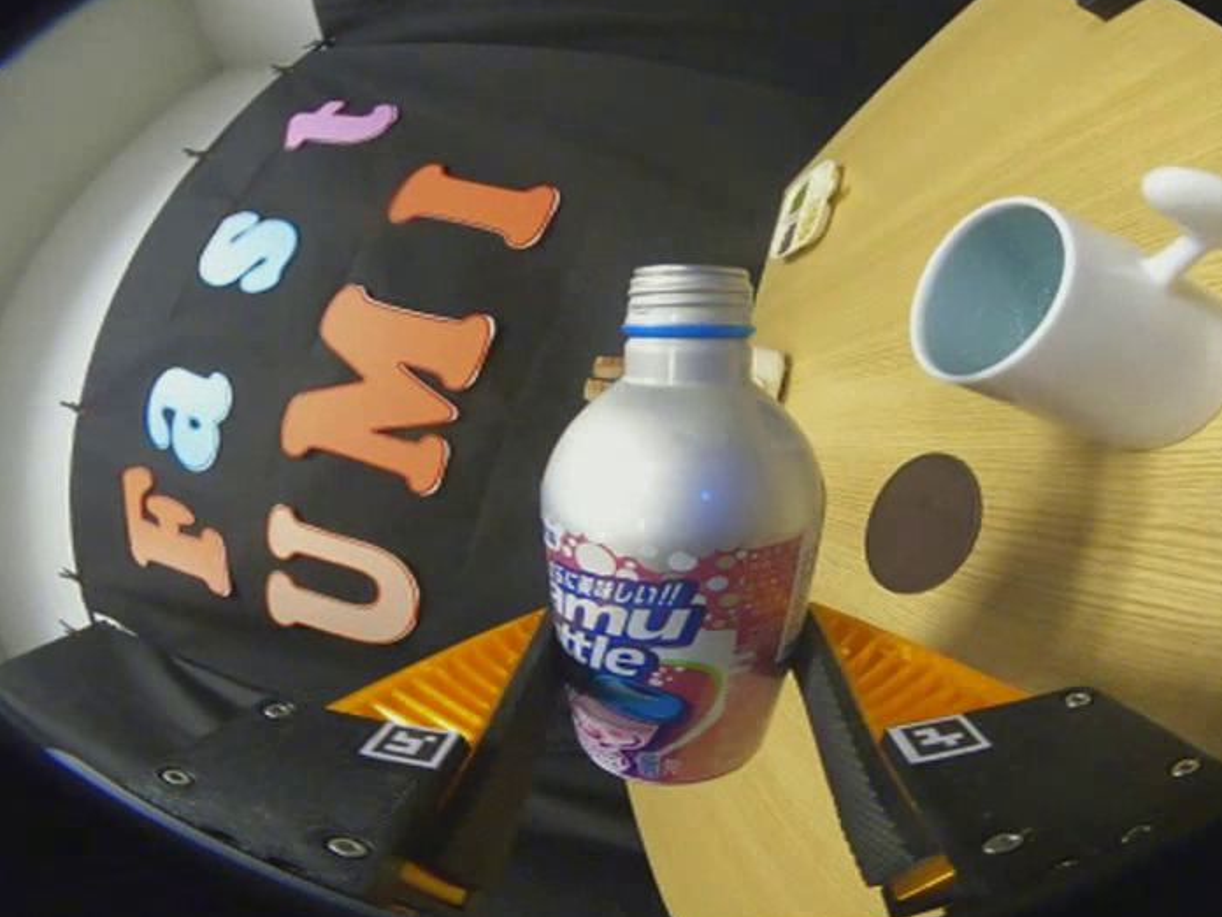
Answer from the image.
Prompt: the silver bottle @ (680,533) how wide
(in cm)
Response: 5.6cm

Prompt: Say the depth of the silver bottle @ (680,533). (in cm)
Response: 9.9cm

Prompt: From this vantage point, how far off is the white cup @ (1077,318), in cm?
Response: 10.9cm

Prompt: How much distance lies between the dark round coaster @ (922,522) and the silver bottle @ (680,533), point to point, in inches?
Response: 8.0in

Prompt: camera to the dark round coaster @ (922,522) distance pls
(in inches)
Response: 10.1in

